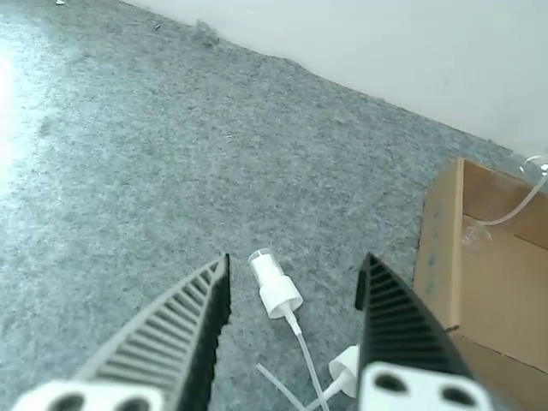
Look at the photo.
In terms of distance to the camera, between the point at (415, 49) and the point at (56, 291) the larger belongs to the point at (415, 49).
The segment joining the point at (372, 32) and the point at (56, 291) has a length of 42.2 cm.
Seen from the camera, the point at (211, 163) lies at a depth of 37.7 cm.
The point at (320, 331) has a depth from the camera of 31.2 cm.
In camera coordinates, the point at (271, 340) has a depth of 29.6 cm.
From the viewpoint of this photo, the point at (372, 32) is 46.0 cm away.
